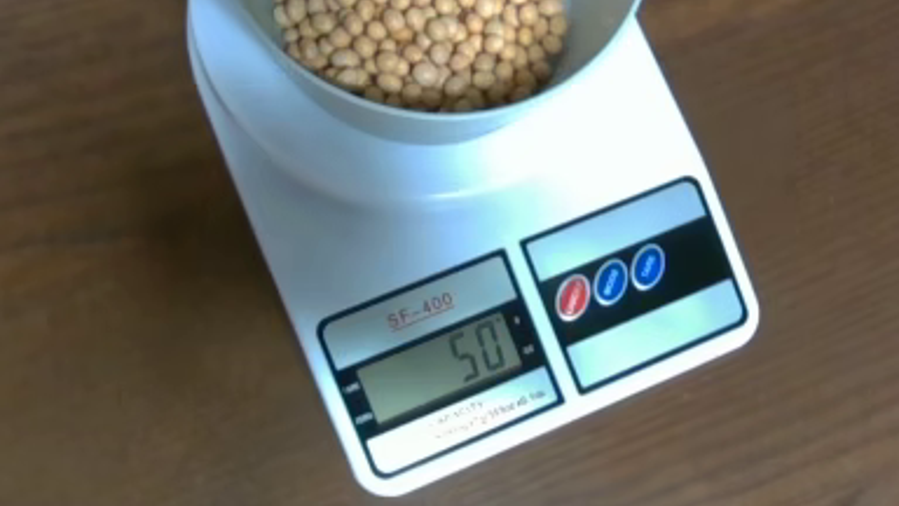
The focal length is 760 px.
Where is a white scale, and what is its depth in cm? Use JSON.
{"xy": [497, 310], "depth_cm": 25.3}
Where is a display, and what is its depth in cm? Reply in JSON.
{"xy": [471, 354], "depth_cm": 25.1}
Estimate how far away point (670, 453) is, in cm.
27.1
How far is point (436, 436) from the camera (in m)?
0.248
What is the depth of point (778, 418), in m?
0.277
